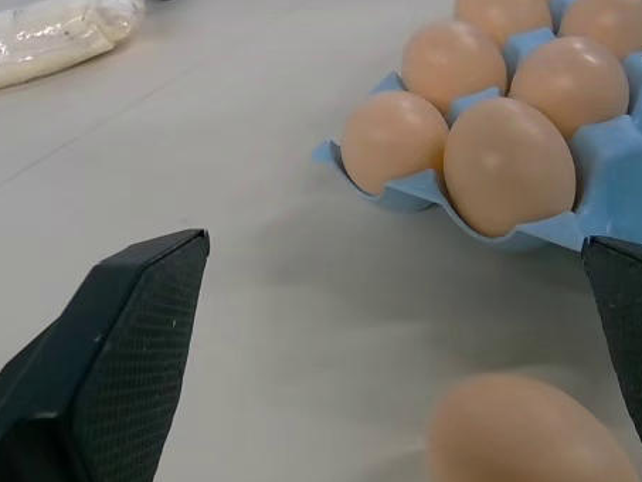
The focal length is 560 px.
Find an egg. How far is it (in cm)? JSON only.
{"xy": [509, 165], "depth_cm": 16.5}
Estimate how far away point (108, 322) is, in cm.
6.5
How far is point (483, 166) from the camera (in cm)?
16.8
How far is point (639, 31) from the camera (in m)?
0.21
